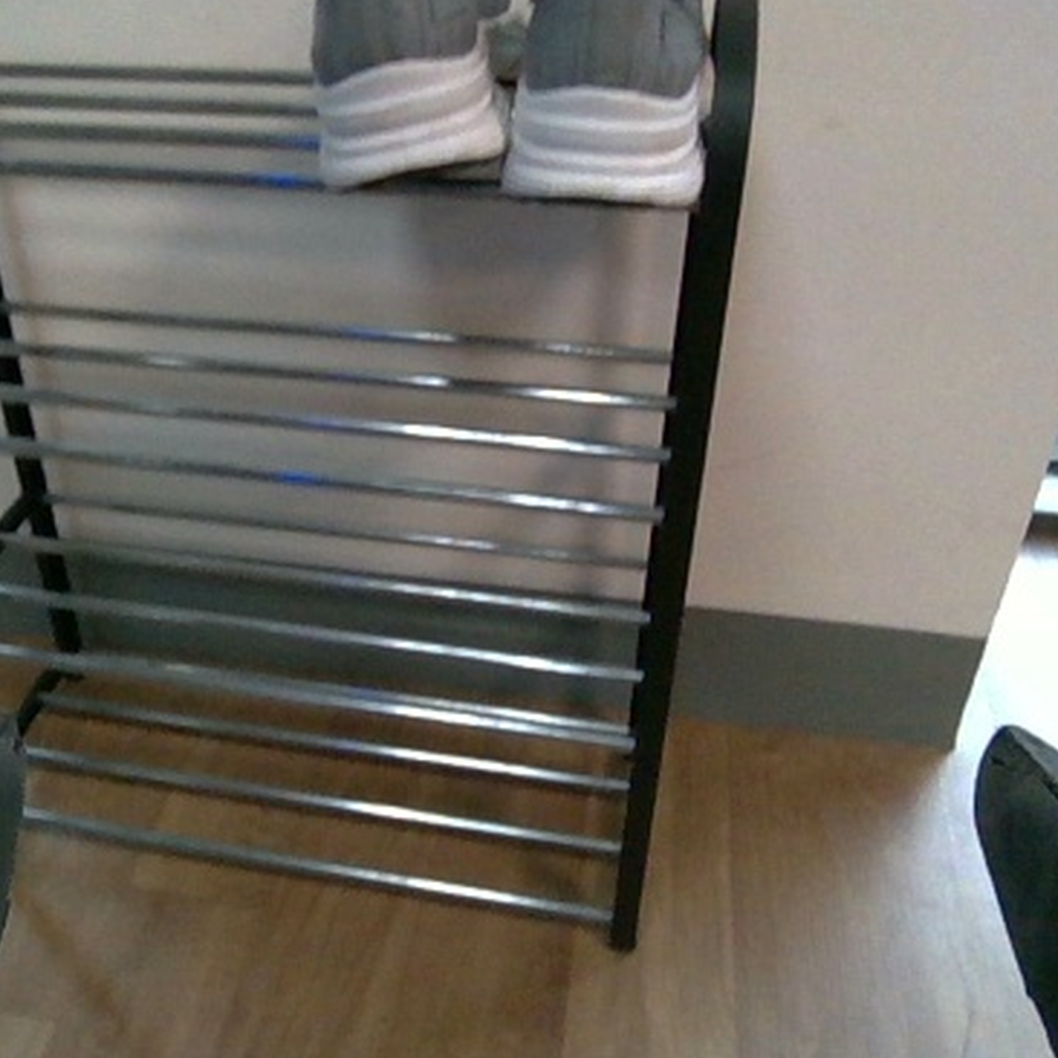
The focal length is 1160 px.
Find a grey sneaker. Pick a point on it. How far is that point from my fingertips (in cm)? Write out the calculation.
Where the fingertips would meet: at (498, 755), depth ≈ 10.0 cm
Grey sneaker: at (617, 91), depth ≈ 44.8 cm
Forward = object depth - fingertip depth = 44.8 - 10.0 = 34.8 cm
Right of the fingertips ≈ 7.4 cm
Down from the fingertips ≈ -18.1 cm
Distance = sqrt(forward^2 + right^2 + down^2) = sqrt(34.8^2 + 7.4^2 + (-18.1)^2) = 39.9 cm
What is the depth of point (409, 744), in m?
0.855
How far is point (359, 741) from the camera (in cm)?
85.1
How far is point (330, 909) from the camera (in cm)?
73.4
